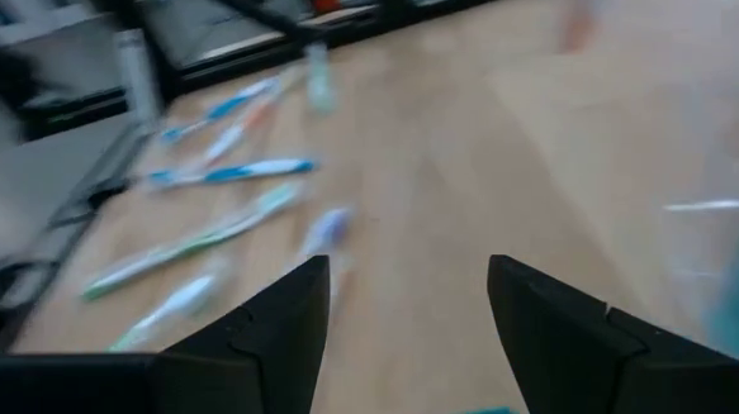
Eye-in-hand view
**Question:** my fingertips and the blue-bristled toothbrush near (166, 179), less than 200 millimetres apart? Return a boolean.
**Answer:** False

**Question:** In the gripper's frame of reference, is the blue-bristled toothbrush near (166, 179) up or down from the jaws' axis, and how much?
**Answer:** 73 millimetres down

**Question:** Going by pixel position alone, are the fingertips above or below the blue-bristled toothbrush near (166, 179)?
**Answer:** Below

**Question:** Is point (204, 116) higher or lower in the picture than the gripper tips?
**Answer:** Higher

